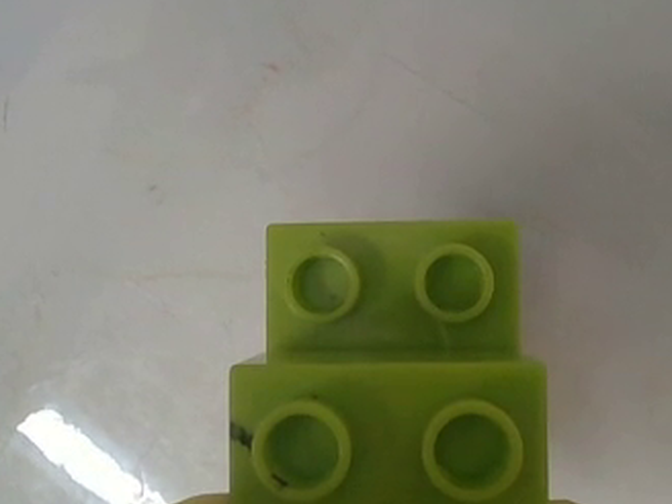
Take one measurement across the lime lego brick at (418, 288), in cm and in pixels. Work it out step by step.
True size: about 2.8 cm
Endpoints: (267, 288), (517, 288)
Apparent size = 517 - 267 = 250 px
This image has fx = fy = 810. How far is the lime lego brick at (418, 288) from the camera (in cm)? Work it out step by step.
Distance = focal length * true size / apparent size = 810 * 2.8 / 250 = 9.1 cm
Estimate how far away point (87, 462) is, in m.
0.19
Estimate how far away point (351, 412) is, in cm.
8.1
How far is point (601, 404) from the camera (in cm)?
17.2
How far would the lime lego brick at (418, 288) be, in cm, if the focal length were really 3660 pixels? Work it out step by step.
Distance = focal length * true size / apparent size = 3660 * 2.8 / 250 = 41.0 cm
